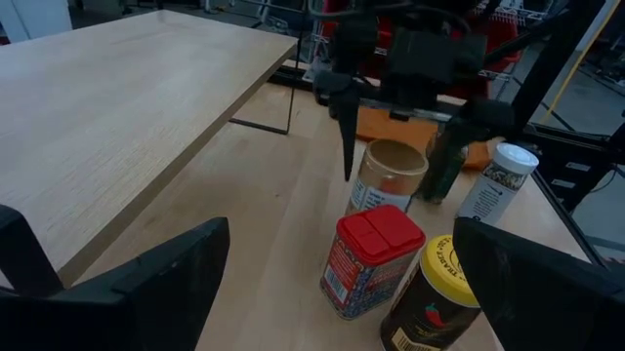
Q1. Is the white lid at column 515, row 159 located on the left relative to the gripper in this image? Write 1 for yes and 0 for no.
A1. 0

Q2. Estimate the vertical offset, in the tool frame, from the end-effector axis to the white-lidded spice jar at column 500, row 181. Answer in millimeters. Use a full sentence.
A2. The gripper's vertical error to the white-lidded spice jar at column 500, row 181, expressed in its own frame, is 66 mm down.

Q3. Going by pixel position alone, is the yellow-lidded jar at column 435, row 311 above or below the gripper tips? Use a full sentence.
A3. In the photo, the yellow-lidded jar at column 435, row 311 is below the gripper tips.

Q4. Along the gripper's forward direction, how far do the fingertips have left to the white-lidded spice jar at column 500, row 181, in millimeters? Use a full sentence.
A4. Projected onto the approach axis, the distance from the fingertips to the white-lidded spice jar at column 500, row 181 comes to 228 mm.

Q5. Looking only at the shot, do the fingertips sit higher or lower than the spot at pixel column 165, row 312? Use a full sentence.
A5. The fingertips are higher in the shot.

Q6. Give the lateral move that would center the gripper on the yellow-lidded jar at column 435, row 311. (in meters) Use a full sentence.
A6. Centering the tool tip on the yellow-lidded jar at column 435, row 311 calls for a sideways translation of 0.07 m right.

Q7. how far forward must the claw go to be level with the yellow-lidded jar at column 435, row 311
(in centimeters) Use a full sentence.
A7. Along where the gripper points, the separation between its tips and the yellow-lidded jar at column 435, row 311 is 7 cm.

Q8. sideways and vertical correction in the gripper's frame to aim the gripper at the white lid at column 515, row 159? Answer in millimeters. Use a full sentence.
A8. In gripper coordinates, pointing the fingers straight at the white lid at column 515, row 159 calls for a shift of 202 mm right and 39 mm down.

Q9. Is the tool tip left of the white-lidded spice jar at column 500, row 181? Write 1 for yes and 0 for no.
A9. 1

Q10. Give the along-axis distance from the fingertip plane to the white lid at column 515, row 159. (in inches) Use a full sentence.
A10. Ignoring sideways offset, the white lid at column 515, row 159 is ahead of the fingertips along the gripper's axis by 9 in.

